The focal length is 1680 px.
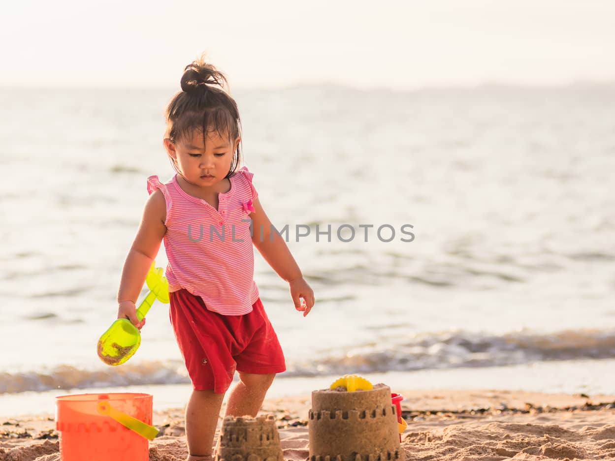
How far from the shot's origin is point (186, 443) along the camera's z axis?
7.25 m

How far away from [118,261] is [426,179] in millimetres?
13719

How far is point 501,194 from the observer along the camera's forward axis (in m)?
29.4

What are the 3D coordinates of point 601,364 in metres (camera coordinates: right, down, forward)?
(2.12, 0.97, 12.14)

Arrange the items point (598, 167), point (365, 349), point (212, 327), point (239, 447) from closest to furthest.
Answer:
point (239, 447) < point (212, 327) < point (365, 349) < point (598, 167)

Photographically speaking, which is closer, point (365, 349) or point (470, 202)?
point (365, 349)

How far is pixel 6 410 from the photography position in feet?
31.1

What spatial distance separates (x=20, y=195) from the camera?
24.8 meters

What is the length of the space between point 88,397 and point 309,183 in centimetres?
2346

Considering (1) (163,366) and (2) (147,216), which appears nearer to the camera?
(2) (147,216)

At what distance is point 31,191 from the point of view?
82.7 ft

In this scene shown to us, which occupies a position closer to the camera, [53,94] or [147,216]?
[147,216]

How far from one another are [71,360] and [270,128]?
29537 millimetres

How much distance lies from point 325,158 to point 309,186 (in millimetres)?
5572

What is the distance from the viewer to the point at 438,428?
7.94 meters

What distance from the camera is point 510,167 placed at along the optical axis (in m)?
35.1

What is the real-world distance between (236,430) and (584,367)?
7.06 meters

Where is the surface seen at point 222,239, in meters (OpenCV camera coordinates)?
(-0.32, 0.03, 6.31)

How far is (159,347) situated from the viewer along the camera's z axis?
40.7ft

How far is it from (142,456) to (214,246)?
37.4 inches

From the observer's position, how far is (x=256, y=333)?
21.0 ft

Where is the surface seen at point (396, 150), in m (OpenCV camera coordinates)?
(2.03, -1.83, 38.20)

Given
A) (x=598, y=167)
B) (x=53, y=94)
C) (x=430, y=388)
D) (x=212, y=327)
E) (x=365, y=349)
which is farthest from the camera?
(x=53, y=94)
